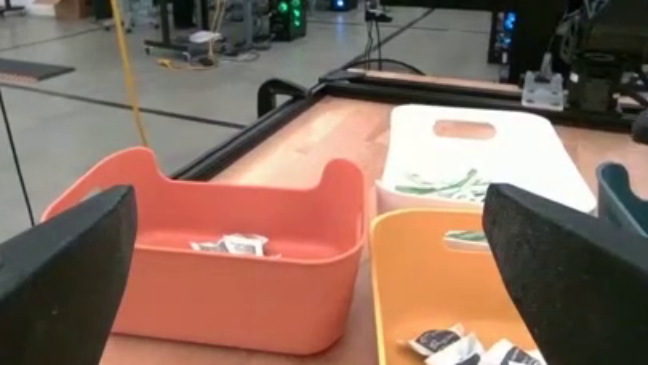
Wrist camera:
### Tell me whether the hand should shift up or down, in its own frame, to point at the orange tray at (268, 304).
down

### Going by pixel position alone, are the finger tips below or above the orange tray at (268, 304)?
above

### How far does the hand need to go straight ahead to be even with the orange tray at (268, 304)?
5.6 in

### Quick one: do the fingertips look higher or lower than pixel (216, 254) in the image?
higher

